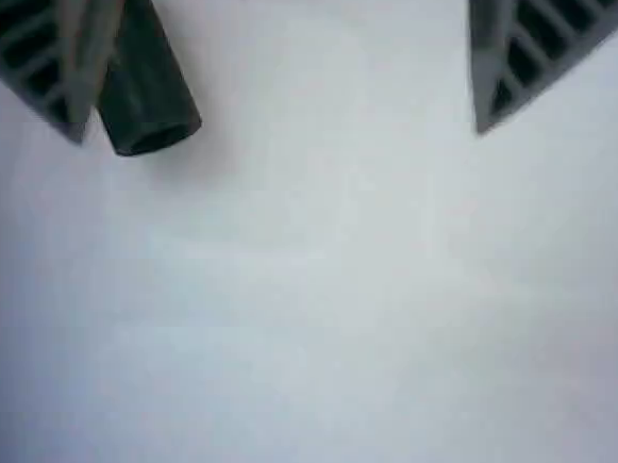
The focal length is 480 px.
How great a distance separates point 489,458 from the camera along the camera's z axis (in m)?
0.230

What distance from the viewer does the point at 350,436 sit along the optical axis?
22.6cm

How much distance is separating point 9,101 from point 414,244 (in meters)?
0.184

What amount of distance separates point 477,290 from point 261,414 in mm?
113

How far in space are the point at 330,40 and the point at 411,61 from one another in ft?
0.118

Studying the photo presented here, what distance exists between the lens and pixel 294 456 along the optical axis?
22.6 centimetres

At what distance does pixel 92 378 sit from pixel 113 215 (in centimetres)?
7.3

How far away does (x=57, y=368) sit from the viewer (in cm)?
21.4

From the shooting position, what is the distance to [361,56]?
0.207 m

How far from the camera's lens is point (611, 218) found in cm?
22.0

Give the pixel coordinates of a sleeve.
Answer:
(149, 87)

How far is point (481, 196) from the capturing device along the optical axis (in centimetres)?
21.7

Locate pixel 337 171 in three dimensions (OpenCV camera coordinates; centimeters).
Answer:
(1.3, -2.6, 21.2)

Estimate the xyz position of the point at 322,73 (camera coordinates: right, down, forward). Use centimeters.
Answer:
(0.6, -6.8, 20.7)

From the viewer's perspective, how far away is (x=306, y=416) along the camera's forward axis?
0.735ft
